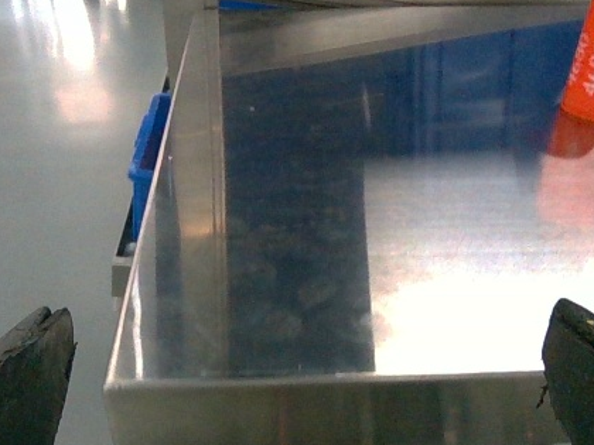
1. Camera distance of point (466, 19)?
I'd say 0.639 meters.
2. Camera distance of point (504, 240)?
I'd say 0.273 meters.
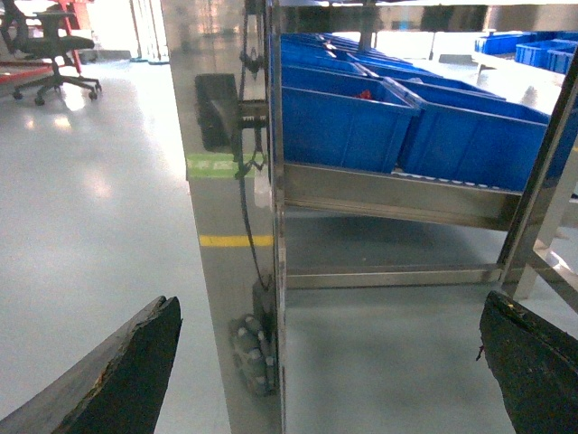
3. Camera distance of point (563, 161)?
I'd say 0.714 meters.
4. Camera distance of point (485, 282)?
I'd say 0.993 meters.
